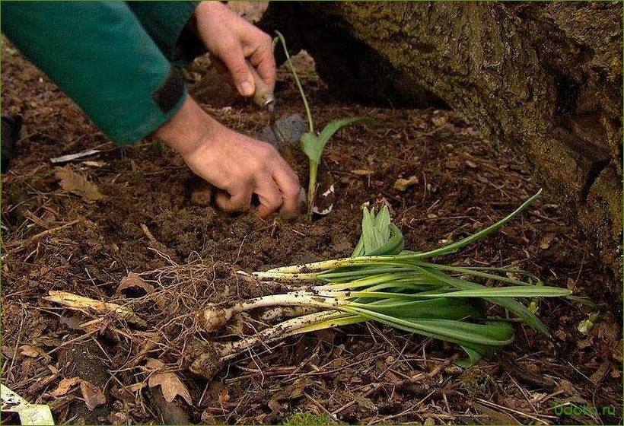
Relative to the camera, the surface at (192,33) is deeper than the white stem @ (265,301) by 12.0 inches.
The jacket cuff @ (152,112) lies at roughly 34.9 inches from the camera.
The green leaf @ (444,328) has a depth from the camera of 31.5 inches.
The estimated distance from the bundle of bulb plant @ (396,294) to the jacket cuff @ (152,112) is 11.5 inches.
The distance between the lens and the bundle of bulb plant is 32.8 inches.
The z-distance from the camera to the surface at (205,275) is 33.6 inches.
